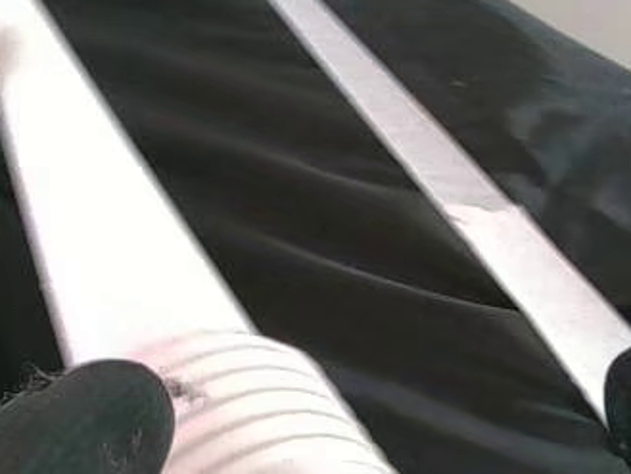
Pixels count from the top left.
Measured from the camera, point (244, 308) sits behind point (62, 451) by 11.8 centimetres.
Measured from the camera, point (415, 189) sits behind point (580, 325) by 5.2 centimetres.
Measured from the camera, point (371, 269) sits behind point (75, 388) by 12.4 centimetres.
